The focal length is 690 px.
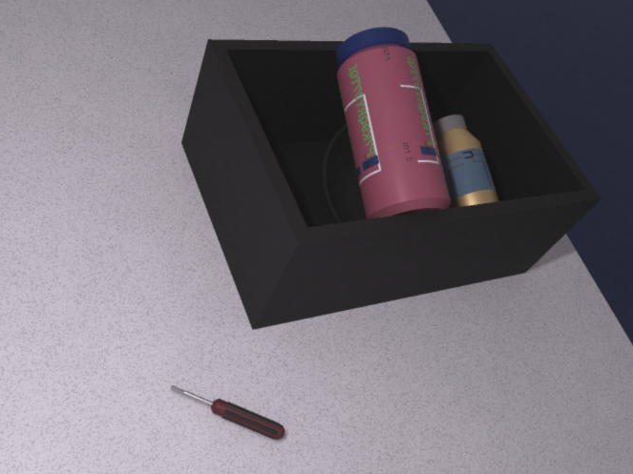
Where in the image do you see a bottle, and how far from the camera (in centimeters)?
(463, 163), 59.6 centimeters

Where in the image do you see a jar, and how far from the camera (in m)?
[390, 125], 0.517 m

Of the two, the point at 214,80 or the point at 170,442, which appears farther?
the point at 214,80

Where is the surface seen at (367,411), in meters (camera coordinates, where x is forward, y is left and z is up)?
(0.537, -0.040, -0.137)

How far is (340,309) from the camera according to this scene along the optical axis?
58.1 centimetres

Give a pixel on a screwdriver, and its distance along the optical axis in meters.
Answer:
(240, 416), 0.488 meters

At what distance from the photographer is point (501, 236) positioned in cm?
58.3

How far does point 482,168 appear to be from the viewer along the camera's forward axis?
1.963ft

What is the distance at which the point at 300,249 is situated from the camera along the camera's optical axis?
0.47 m

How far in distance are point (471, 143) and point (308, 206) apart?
0.16 metres

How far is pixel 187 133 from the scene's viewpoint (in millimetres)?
621

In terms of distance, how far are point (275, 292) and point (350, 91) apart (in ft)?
0.55

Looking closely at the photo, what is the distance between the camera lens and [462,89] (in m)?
0.72

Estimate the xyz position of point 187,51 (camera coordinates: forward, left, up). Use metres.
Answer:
(0.717, 0.133, 0.191)

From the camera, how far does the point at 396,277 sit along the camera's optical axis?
1.869 ft

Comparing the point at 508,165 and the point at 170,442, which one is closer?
the point at 170,442

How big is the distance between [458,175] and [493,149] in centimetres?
11.6

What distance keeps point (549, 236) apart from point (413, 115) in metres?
0.20

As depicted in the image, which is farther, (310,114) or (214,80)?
(310,114)

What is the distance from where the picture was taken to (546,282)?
69.1 cm
